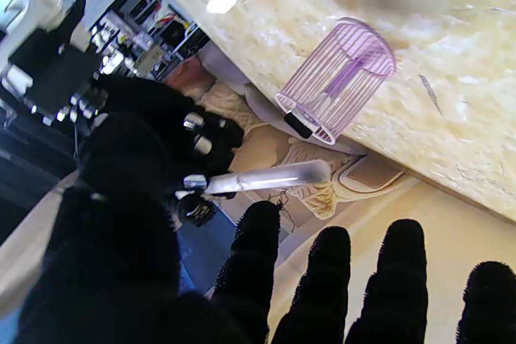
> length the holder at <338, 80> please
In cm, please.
11.8
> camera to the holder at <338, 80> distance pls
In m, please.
0.344
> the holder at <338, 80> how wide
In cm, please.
7.8
